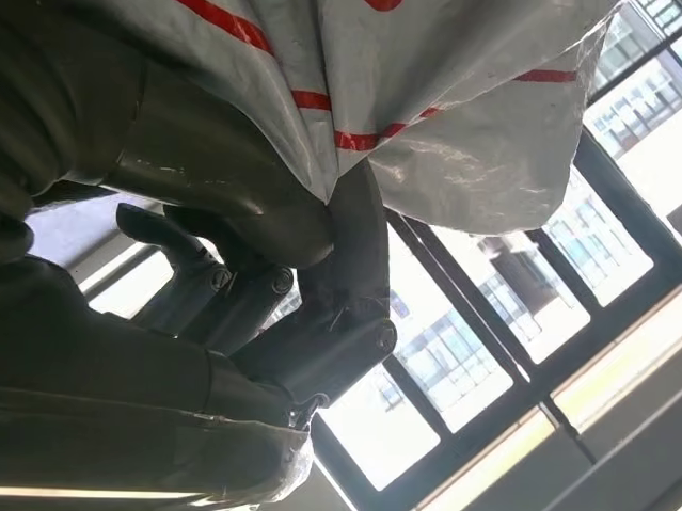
Looking at this photo, what's the depth of the point at (571, 223)?
Around 312 centimetres.
In three-dimensional space, how far apart are the point at (370, 414) and the point at (331, 460)?
It's about 37 centimetres.
Compute the norm of the vector from the point at (462, 329) to the point at (468, 492).
Best guess: 103 centimetres.
distance from camera to the point at (331, 460)?
I'd say 285 centimetres.
Does the gap between the lens and the point at (462, 329) exceed 120 centimetres? (Y/N)
Y
Work out how far the point at (506, 420) is from the camera's viewpoint.
Looks like 290 centimetres.
